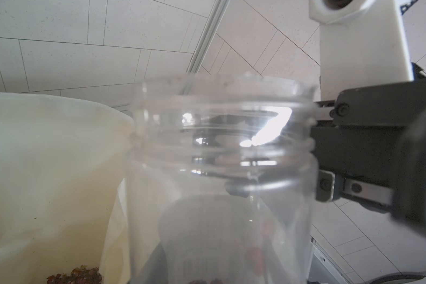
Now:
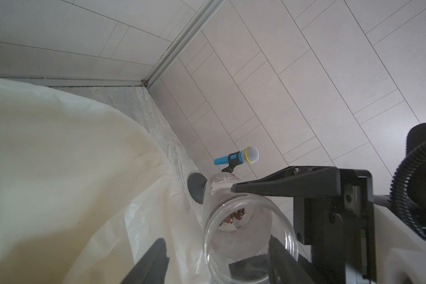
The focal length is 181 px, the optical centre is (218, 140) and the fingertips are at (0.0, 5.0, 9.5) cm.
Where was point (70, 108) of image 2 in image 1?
[67, 108]
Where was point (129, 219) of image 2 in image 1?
[122, 195]
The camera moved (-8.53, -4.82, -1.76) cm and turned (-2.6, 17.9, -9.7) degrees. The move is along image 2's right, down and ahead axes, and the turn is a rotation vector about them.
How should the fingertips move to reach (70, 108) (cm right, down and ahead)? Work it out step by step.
Same point in image 1: (67, 108)
Lens distortion: small
Corrected for the turn = (67, 108) rotated by (2.6, -17.9, 9.7) degrees = (-59, 41)
Disparity in x = -59 - 70 = -129 px
Pixels from centre = -59 - 218 = -277 px
Depth = (focal length * move right - pixels from centre * move ahead) / disparity = (181 * (-8.53) - (-277) * (-1.76)) / (-129) = (-1543.93 - 487.52) / (-129) = -2031.45 / (-129) = 15.7 cm
Right of the camera ~ -12.8 cm
Down from the camera ~ -2.6 cm
From the fingertips = (right, down, depth) - fingertips = (-12.8, -2.6, 15.7) - (0.0, 5.0, 9.5) = (-12.8, -7.6, 6.2) cm
If I closed now, would that point be between the fingertips? no
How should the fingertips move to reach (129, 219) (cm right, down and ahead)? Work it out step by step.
Same point in image 1: (122, 195)
Lens distortion: small
Corrected for the turn = (122, 195) rotated by (2.6, -17.9, 9.7) degrees = (23, 173)
Disparity in x = 23 - 129 = -106 px
Pixels from centre = 23 - 218 = -195 px
Depth = (focal length * move right - pixels from centre * move ahead) / disparity = (181 * (-8.53) - (-195) * (-1.76)) / (-106) = (-1543.93 - 343.2) / (-106) = -1887.13 / (-106) = 17.8 cm
Right of the camera ~ -8.7 cm
Down from the camera ~ 7.2 cm
From the fingertips = (right, down, depth) - fingertips = (-8.7, 7.2, 17.8) - (0.0, 5.0, 9.5) = (-8.7, 2.2, 8.3) cm
If I closed now, would that point be between the fingertips? no
